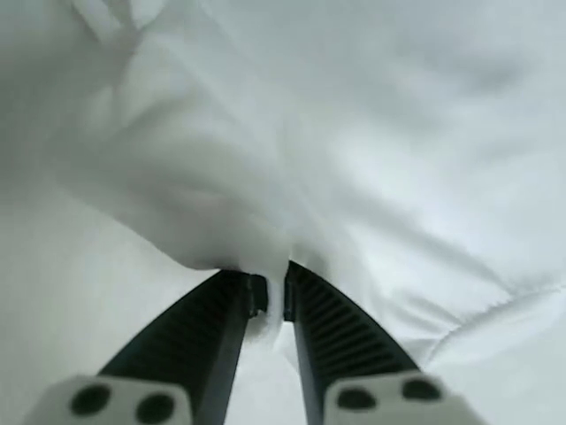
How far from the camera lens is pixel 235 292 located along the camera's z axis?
113mm

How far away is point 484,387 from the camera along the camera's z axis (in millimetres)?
198

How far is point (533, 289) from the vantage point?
0.180 m

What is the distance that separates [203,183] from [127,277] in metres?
0.053

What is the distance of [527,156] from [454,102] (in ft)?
0.128

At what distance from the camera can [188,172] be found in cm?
15.5

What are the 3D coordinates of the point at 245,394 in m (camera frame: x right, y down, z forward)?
(-0.022, 0.087, 0.191)

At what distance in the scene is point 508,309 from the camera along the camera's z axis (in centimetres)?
18.3

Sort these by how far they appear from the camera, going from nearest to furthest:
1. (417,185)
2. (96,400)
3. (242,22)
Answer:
(96,400)
(242,22)
(417,185)

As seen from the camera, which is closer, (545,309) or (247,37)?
(247,37)

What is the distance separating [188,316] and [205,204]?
0.210 ft

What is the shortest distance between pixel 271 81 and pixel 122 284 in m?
0.104

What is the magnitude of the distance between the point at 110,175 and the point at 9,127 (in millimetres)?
38

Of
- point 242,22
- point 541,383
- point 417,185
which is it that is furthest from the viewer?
point 541,383

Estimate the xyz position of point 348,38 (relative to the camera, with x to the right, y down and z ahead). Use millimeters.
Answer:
(20, -62, 141)

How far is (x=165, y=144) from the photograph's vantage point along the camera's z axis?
151mm

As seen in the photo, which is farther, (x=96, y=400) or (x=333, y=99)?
(x=333, y=99)

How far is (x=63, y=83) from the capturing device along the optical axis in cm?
14.1

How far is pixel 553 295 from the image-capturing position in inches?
7.15

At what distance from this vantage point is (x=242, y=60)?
0.142 metres

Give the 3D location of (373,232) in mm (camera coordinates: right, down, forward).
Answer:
(34, 8, 167)

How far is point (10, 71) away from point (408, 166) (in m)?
0.149

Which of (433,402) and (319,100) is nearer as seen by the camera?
(433,402)
